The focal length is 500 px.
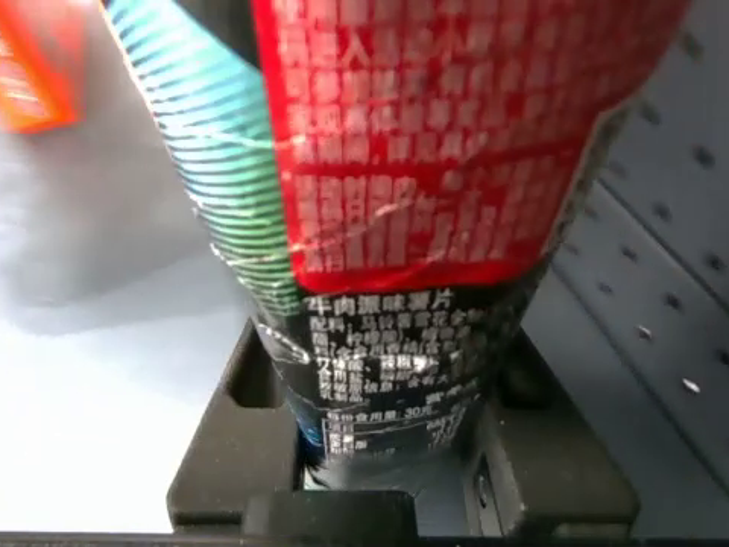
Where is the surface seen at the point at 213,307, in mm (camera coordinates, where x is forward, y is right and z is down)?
(246, -76, 17)

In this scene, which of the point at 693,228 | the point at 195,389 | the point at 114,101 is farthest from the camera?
the point at 114,101

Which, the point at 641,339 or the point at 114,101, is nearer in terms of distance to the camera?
the point at 641,339

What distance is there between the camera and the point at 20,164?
298mm

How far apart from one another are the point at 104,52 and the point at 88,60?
0.014 m

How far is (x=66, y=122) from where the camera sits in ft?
1.032

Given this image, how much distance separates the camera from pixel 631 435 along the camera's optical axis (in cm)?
21.1

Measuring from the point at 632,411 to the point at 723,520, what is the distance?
4.7 cm

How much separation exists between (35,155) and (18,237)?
69 mm

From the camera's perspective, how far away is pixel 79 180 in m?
0.293

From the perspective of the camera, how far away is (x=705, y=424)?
196mm

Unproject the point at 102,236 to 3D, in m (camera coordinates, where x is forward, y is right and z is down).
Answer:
(0.269, -0.146, -0.021)

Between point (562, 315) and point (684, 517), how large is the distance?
0.297 ft

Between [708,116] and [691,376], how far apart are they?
0.320 ft

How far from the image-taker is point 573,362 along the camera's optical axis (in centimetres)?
22.8

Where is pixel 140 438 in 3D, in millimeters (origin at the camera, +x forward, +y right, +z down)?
(207, -95, 70)

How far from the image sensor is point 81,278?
0.252 meters

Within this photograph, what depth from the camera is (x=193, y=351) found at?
0.759 ft

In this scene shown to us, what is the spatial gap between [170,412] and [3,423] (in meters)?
0.072

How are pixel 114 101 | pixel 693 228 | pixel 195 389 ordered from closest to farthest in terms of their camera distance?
pixel 693 228
pixel 195 389
pixel 114 101

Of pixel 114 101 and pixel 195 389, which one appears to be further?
pixel 114 101

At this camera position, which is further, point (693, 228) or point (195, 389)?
point (195, 389)

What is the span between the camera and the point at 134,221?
0.908ft
